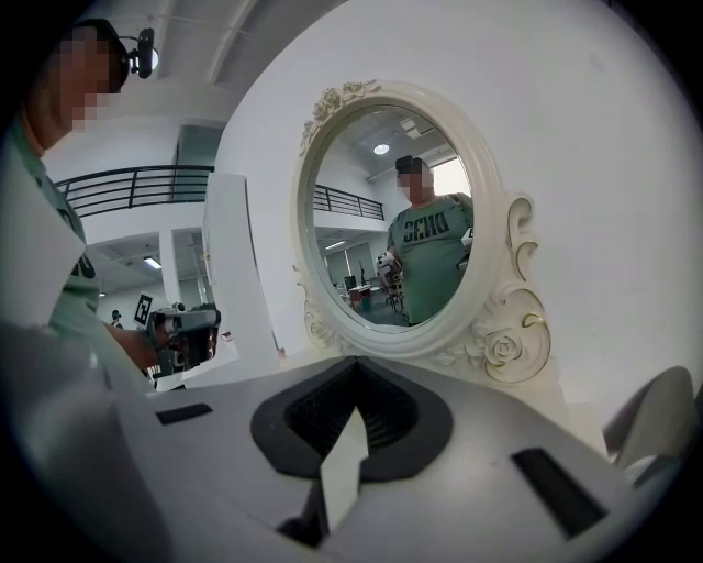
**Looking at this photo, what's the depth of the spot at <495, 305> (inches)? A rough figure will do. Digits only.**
8

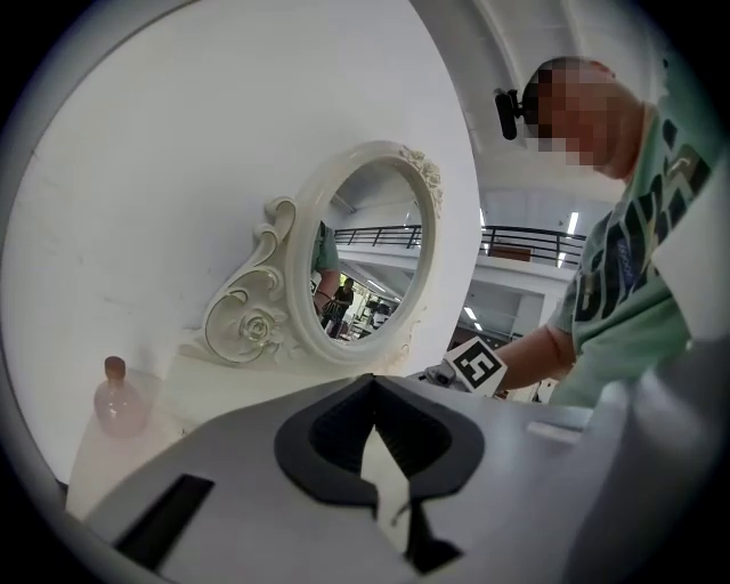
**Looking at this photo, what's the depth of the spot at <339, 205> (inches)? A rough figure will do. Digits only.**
15

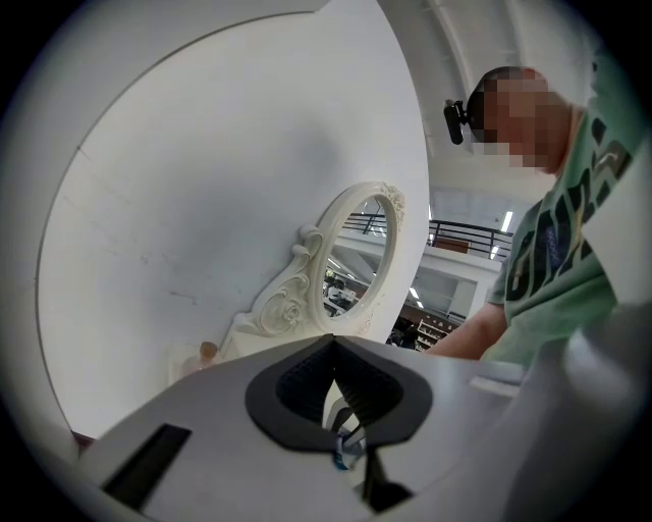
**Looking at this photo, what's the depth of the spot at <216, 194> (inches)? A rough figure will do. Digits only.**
11

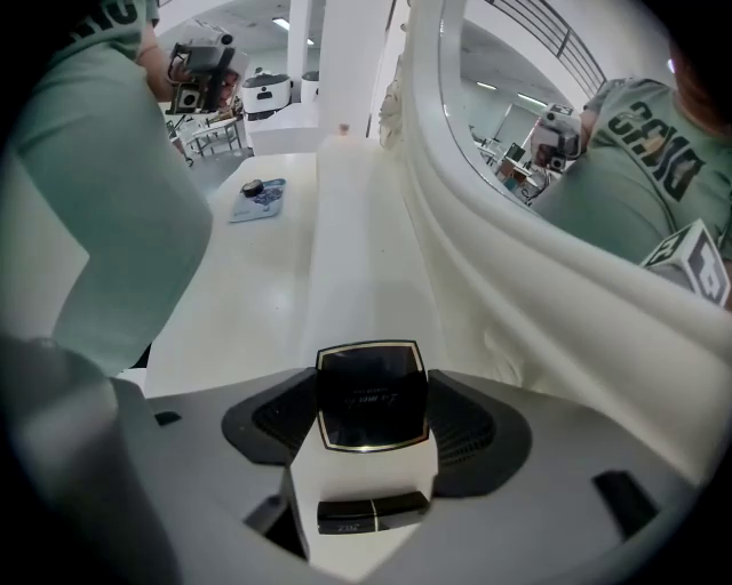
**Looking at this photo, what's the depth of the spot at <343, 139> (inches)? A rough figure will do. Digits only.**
13

